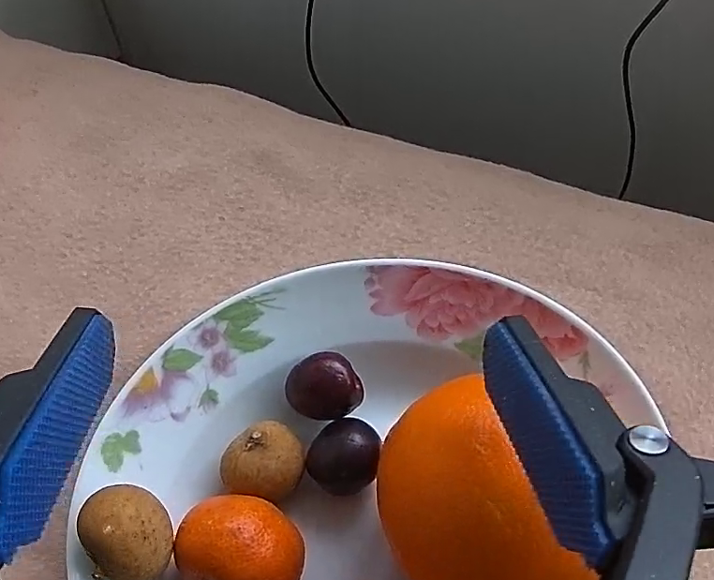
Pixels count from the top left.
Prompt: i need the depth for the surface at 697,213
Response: Looks like 0.374m.

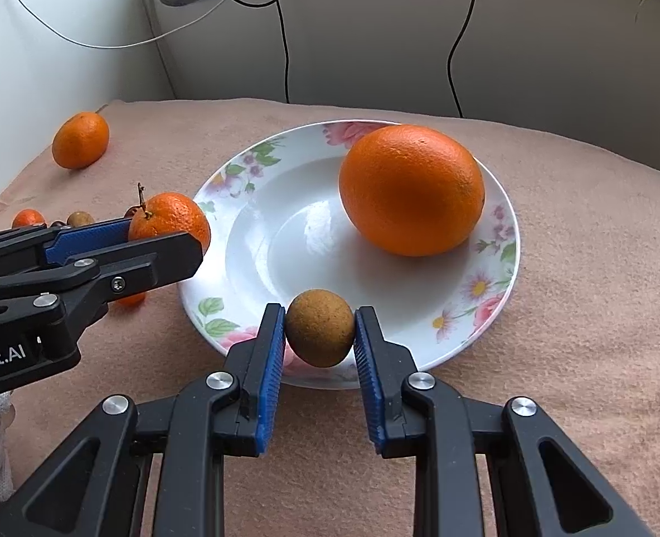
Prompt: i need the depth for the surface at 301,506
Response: Looks like 0.115m.

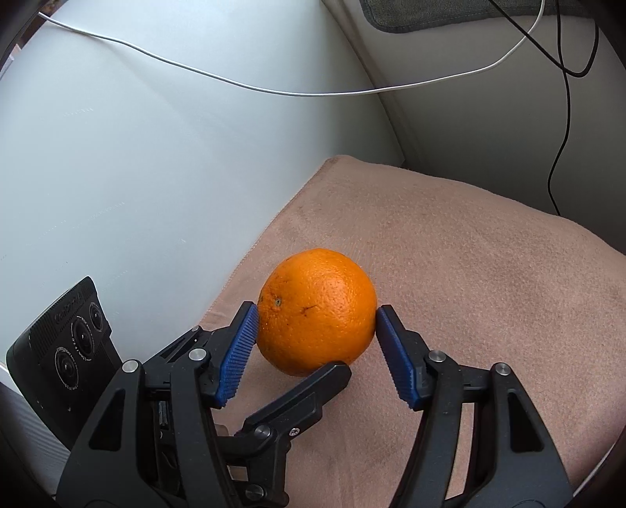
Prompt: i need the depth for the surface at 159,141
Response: Looks like 0.164m.

